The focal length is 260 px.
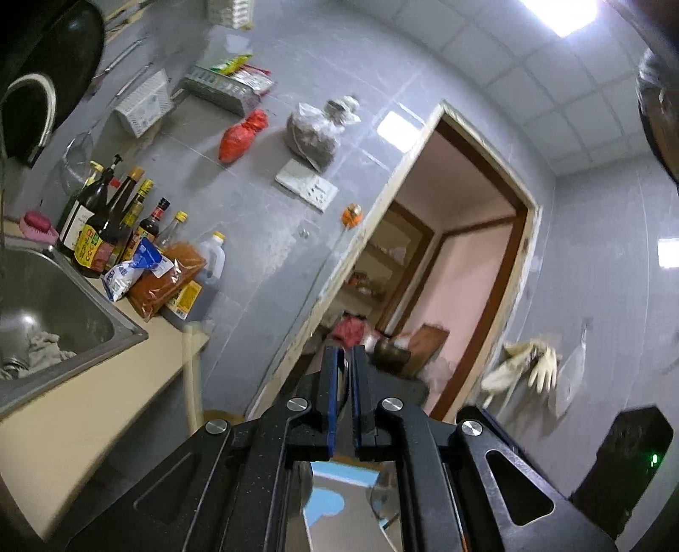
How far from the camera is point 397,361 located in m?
1.378

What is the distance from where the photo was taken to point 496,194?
5.352ft

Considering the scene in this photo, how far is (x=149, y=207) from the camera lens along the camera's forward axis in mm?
570

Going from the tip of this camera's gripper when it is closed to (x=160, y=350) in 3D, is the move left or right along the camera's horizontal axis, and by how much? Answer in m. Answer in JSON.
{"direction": "left", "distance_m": 0.325}

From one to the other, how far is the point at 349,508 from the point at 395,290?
208.9cm

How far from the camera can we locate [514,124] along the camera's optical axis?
100.2 cm

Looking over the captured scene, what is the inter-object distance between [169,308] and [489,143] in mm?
1375

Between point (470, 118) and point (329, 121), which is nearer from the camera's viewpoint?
point (329, 121)

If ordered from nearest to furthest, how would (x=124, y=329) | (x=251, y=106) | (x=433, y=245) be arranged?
(x=124, y=329) → (x=251, y=106) → (x=433, y=245)

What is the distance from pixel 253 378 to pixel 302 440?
68.5 cm

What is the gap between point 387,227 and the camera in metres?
2.276

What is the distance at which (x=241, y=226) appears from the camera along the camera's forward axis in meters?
0.657

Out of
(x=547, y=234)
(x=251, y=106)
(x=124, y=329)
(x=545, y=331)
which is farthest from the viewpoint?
(x=547, y=234)

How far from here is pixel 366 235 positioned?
77.4 centimetres

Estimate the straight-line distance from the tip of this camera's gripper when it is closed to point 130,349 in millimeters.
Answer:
384

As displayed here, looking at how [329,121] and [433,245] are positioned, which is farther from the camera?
[433,245]

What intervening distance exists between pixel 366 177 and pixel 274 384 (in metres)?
0.678

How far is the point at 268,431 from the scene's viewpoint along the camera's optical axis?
65 millimetres

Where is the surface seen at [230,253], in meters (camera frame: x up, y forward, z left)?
(0.088, 0.650, 0.296)

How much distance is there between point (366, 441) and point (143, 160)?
89.0 cm

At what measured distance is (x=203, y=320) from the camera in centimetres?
62.9

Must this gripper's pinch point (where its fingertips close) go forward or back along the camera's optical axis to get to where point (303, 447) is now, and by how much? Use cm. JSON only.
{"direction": "back", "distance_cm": 6.5}

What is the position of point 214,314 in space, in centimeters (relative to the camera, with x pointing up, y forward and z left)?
(-7.6, 63.9, 33.9)

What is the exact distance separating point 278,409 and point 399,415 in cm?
3.9

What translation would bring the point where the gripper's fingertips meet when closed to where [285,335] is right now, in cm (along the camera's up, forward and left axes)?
(-10.0, 57.1, 15.3)

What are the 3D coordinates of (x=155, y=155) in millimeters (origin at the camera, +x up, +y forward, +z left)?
(398, 567, 561)

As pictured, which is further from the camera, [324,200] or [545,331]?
[545,331]
